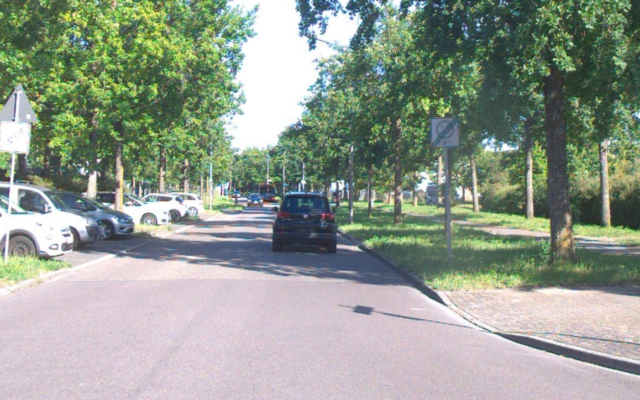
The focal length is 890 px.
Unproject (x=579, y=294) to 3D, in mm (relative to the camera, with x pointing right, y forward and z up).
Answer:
(4083, 13961, -1413)

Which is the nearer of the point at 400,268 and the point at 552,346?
the point at 552,346

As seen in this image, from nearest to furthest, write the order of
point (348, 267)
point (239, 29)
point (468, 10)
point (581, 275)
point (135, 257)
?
point (581, 275)
point (468, 10)
point (348, 267)
point (135, 257)
point (239, 29)

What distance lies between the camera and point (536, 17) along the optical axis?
13.8 meters

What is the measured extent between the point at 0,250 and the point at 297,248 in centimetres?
946

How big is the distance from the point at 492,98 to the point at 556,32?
2654mm

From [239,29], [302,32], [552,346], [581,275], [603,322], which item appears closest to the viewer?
[552,346]

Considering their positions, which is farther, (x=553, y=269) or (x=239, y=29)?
(x=239, y=29)

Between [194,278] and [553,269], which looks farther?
[194,278]

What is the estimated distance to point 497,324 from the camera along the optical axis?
11.7 metres

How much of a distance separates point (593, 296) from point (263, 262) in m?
9.40

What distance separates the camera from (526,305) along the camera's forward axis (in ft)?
43.2

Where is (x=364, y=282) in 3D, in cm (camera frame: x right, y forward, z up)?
(85, 1691, -150)

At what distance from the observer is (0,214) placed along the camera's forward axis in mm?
20119

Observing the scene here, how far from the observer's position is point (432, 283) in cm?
1595

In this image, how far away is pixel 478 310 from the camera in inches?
508

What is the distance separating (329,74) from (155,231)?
31.8 feet

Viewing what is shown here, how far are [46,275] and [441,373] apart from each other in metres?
11.4

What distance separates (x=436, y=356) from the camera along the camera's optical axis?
360 inches

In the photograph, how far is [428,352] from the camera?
9377 millimetres

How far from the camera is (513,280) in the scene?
49.6 feet

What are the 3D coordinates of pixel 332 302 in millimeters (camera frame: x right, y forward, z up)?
(199, 13630, -1489)

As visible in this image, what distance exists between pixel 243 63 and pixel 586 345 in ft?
81.6
